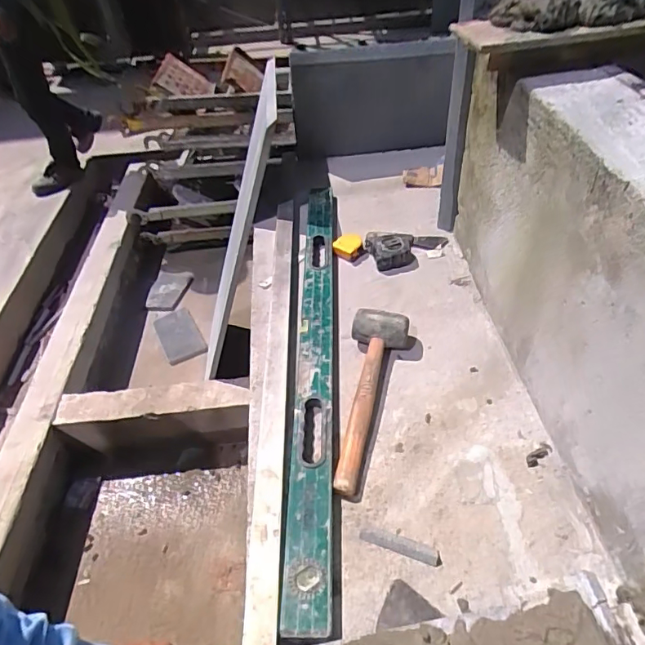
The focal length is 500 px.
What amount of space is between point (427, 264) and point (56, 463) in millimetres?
1296

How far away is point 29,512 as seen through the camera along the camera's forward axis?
1.468m

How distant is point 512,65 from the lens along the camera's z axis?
2.527ft

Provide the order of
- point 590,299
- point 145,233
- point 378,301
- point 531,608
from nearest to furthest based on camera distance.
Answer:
point 531,608, point 590,299, point 378,301, point 145,233

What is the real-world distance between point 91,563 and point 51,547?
0.131 meters

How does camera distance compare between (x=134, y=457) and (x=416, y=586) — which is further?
(x=134, y=457)

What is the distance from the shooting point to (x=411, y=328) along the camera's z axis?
0.934 meters

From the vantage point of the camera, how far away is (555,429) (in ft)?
2.394

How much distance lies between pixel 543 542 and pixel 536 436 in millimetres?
159

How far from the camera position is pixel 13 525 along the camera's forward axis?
135.9cm

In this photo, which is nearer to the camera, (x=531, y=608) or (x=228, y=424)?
(x=531, y=608)

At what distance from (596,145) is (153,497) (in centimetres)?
148.9

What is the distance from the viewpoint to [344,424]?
78.6 cm

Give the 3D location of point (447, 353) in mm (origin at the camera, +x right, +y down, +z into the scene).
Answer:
(222, 54, 887)

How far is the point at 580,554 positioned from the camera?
62.6cm

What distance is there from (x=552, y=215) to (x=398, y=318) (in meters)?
0.305

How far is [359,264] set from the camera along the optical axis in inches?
43.24

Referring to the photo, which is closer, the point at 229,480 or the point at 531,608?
the point at 531,608

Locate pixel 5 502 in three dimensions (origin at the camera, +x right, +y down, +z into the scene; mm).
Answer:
(-873, 496, 1378)

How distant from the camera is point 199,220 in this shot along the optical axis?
8.438ft

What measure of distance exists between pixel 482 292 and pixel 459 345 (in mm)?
138

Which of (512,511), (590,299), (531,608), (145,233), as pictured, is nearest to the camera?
(531,608)

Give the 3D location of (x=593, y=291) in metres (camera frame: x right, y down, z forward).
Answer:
(0.321, -0.036, 0.592)
